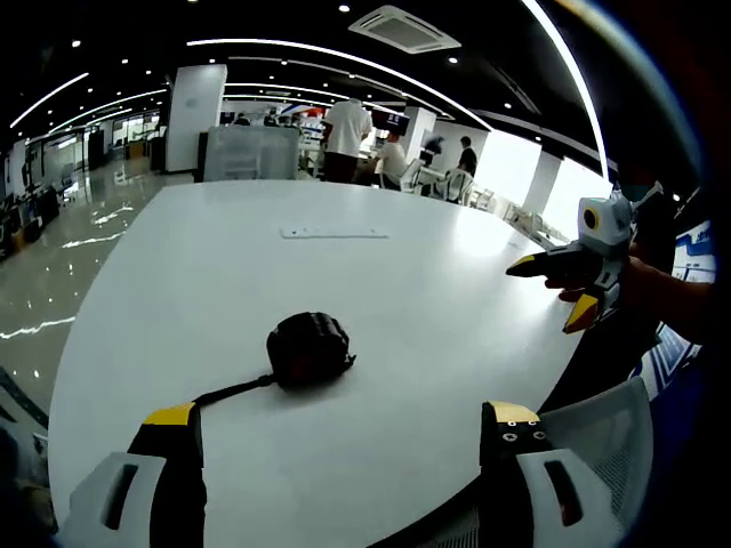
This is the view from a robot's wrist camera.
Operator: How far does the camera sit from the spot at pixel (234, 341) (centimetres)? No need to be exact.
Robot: 29 centimetres.
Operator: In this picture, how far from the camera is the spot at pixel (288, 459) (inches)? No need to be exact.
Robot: 7 inches.
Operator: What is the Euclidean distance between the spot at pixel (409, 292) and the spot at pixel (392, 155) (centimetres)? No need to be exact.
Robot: 335 centimetres.
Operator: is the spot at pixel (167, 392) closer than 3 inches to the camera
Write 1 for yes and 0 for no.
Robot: 0
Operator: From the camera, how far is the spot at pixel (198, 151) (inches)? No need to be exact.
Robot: 144 inches.
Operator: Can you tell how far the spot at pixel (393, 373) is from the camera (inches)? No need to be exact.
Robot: 12 inches.
